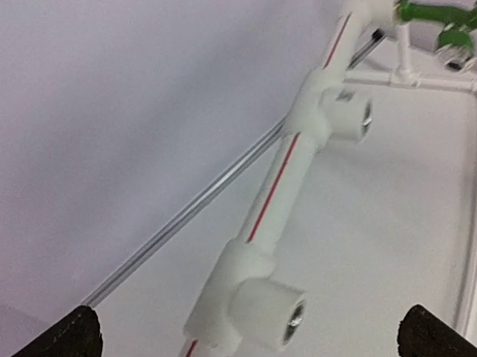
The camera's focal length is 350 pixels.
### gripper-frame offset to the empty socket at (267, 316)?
0.7 cm right, then 6.3 cm down, then 5.2 cm forward.

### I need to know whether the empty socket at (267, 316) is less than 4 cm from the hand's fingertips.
No.

